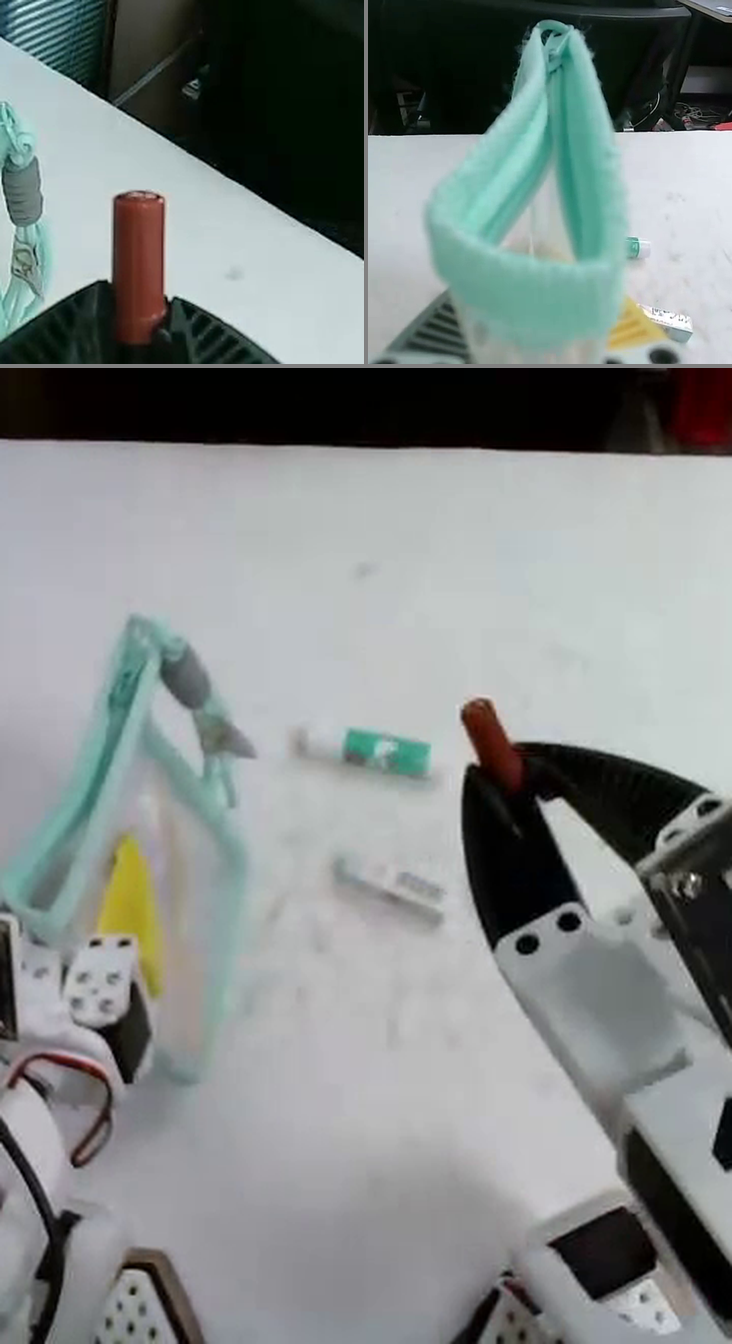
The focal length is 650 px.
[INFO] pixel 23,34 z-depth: 1303 millimetres
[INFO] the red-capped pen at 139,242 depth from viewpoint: 126 millimetres
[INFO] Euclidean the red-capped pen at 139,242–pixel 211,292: 387 millimetres
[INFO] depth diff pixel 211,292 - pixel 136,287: 380 millimetres
